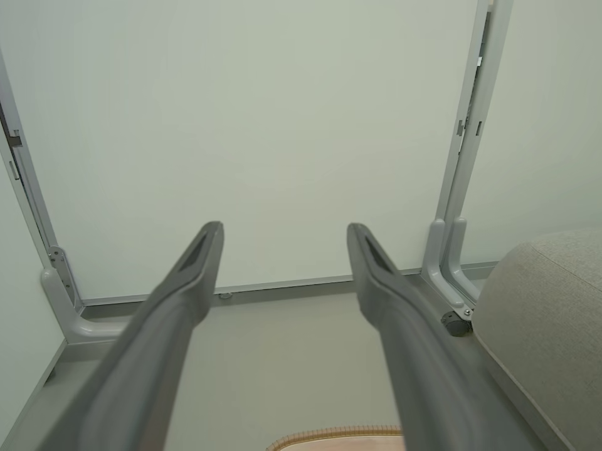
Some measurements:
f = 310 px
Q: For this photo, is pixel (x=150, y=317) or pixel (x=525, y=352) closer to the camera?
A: Pixel (x=150, y=317)
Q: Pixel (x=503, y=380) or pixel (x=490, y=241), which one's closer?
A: Pixel (x=503, y=380)
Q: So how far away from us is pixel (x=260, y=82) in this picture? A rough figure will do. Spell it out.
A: Sixty-one centimetres
